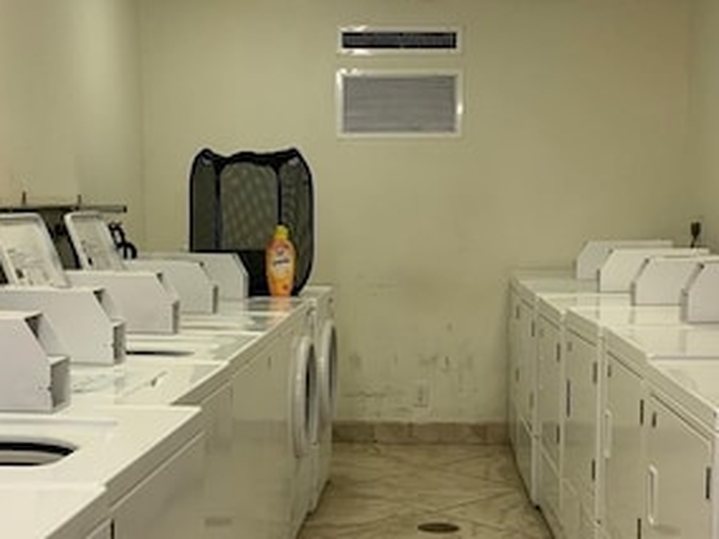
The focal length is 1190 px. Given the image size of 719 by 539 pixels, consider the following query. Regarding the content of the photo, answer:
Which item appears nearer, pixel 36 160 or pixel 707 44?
pixel 36 160

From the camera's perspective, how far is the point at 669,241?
5990 millimetres

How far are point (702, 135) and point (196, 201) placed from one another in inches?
99.4

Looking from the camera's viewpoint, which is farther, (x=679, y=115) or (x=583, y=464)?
(x=679, y=115)

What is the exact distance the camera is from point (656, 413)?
2.61 metres

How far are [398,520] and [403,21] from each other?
8.75 feet

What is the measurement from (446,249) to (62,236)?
2374 mm

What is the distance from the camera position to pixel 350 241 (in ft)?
20.4

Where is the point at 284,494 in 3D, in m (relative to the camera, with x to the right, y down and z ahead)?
(-0.23, 0.71, 3.68)

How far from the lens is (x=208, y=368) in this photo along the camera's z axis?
2.57 m

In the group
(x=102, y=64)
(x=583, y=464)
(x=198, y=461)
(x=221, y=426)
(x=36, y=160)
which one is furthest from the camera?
(x=102, y=64)

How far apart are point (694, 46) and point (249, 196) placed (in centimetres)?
253

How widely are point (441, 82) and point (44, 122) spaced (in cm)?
241

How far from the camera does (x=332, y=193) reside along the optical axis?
20.4ft

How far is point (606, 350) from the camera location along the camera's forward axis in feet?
10.8

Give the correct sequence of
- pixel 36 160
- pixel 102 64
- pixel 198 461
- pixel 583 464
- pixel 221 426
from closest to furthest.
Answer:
pixel 198 461 → pixel 221 426 → pixel 583 464 → pixel 36 160 → pixel 102 64

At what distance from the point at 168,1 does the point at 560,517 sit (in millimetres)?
3471

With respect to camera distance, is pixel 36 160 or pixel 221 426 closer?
pixel 221 426

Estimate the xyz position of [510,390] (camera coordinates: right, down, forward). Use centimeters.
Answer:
(76, 62, 600)

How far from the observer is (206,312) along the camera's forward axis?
398 centimetres

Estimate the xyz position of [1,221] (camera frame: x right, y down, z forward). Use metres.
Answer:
(-1.00, -0.13, 3.33)

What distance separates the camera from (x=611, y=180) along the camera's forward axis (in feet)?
20.3

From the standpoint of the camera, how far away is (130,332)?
336 cm
